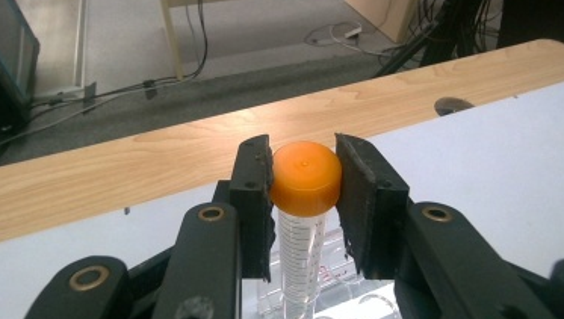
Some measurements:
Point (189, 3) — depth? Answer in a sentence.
The depth at point (189, 3) is 1.25m.
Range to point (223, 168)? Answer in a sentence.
Point (223, 168) appears at a camera distance of 0.30m.
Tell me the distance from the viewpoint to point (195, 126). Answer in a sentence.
From where the picture was taken, point (195, 126) is about 0.34m away.
